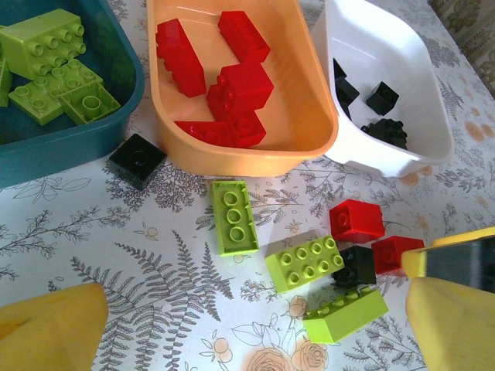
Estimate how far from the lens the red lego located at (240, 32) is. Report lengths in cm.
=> 33.7 centimeters
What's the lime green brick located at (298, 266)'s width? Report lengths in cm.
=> 3.1 centimeters
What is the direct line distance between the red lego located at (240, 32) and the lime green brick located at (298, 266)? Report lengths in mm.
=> 259 millimeters
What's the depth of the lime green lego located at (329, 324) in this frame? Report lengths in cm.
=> 22.5 centimeters
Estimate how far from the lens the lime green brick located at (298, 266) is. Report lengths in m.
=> 0.249 meters
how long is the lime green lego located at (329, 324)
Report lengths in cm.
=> 6.9 centimeters
